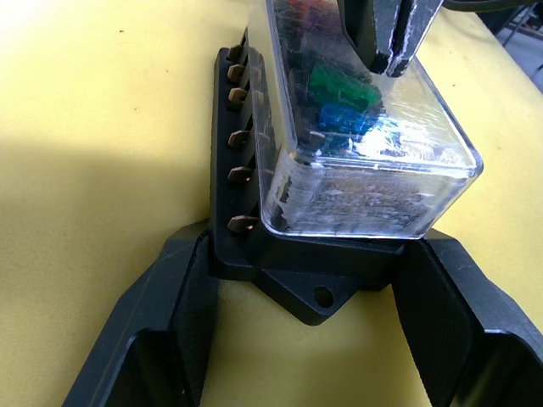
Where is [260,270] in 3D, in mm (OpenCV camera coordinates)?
(-3, 16, 77)

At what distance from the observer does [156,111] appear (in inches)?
4.49

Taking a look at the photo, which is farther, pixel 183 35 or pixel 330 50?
pixel 183 35

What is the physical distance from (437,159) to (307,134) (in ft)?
0.087

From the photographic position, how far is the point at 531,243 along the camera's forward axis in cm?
12.0

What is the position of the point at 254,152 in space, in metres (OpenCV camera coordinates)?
(-0.004, -0.013, 0.083)

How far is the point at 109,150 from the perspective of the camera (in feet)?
0.328

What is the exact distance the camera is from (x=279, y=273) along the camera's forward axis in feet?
0.254

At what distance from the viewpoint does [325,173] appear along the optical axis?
0.061m

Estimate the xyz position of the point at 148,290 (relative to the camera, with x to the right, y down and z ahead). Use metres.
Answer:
(-0.023, 0.016, 0.061)

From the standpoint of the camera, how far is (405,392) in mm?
80

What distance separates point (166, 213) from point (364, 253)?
0.176ft

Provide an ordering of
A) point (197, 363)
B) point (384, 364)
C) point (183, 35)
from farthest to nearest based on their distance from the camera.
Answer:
point (183, 35) > point (384, 364) > point (197, 363)

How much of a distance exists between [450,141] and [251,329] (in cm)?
6.2

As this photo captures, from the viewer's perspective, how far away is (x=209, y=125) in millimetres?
117

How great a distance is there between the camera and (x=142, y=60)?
0.125 m

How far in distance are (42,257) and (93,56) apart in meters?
0.081

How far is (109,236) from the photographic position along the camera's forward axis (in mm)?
84

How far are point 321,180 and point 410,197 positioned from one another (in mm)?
20

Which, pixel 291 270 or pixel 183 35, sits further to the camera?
pixel 183 35

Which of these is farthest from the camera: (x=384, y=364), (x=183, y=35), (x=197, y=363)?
(x=183, y=35)
